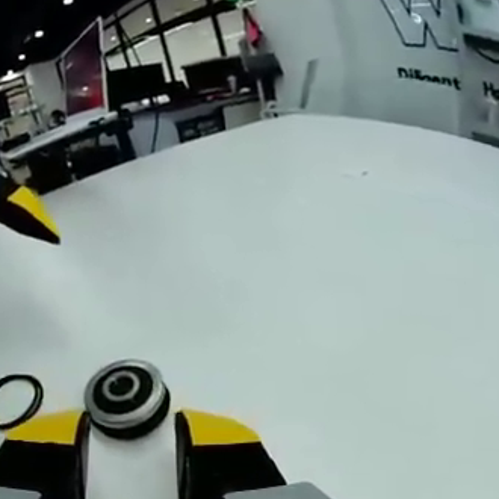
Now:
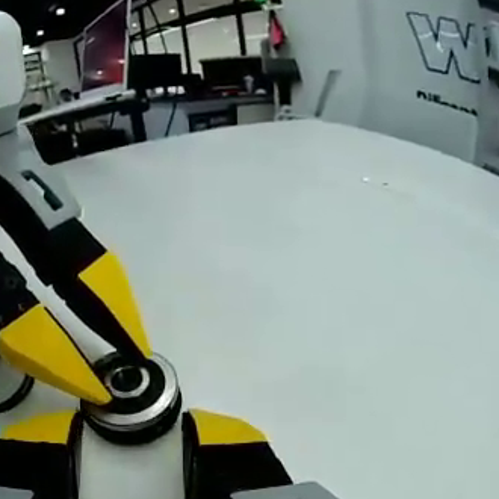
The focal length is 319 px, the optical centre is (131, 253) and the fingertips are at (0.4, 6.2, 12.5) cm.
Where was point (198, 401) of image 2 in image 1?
[190, 401]
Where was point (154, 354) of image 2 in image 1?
[144, 362]
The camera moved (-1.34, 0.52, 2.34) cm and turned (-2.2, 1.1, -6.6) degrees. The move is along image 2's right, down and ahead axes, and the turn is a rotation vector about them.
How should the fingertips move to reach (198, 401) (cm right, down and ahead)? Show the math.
Match in image 1: (190, 401)
Lens distortion: too large to triangulate
Estimated depth ≈ 13.1 cm
Right of the camera ≈ 3.0 cm
Down from the camera ≈ 6.7 cm
From the fingertips = (right, down, depth) - fingertips = (3.0, 6.7, 13.1) - (0.4, 6.2, 12.5) = (2.6, 0.5, 0.6) cm
Between the fingers? maybe
